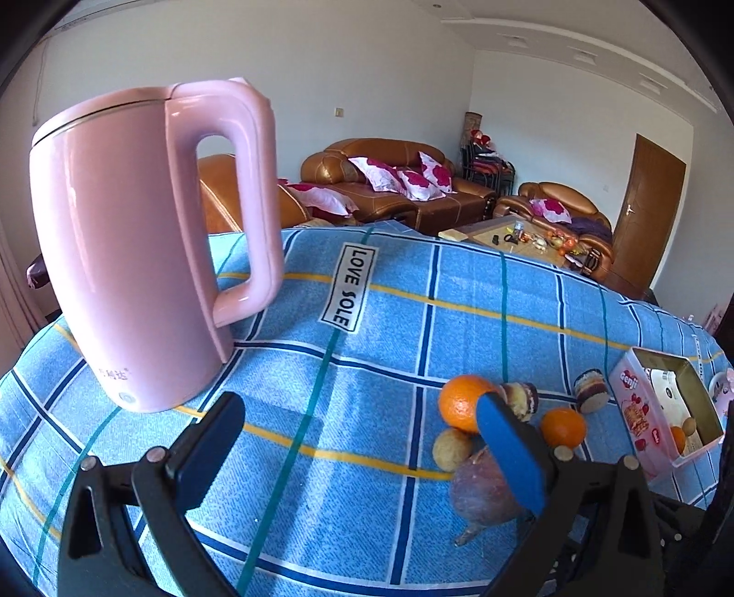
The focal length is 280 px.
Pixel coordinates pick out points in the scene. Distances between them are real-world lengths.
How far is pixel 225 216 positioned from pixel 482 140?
12.441 ft

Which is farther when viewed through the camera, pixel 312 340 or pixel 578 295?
pixel 578 295

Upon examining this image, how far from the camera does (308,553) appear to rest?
10.7 cm

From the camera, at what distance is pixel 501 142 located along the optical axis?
3.199 meters

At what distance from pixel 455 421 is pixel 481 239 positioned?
1487 mm

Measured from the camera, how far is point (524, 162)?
10.179 ft

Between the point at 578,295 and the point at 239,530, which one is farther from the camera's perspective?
the point at 578,295

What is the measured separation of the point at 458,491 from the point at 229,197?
37.85 inches

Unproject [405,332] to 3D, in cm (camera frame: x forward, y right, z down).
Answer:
(24.3, 4.0, 1.6)

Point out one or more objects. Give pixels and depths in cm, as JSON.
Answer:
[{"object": "pink kettle", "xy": [138, 248], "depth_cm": 11.7}, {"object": "small tan fruit", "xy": [451, 449], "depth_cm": 15.2}]

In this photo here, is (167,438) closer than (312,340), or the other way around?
(167,438)

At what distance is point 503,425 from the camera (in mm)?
85

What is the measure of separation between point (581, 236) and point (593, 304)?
3.115 meters

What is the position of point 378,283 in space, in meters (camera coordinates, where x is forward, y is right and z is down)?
(0.266, 0.018, -0.029)

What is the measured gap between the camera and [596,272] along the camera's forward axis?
7.215 ft

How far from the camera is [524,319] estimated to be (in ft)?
0.837

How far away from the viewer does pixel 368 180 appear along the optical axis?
207.0 cm

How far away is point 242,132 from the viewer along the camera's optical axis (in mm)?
120
